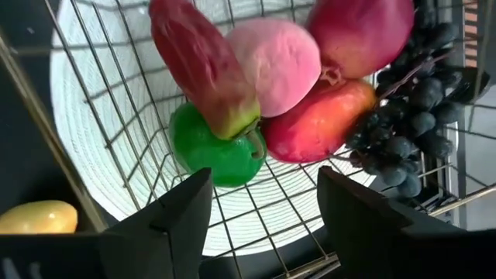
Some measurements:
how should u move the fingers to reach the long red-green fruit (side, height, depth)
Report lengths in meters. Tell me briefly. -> 0.037 m left, 0.042 m up and 0.063 m forward to get there.
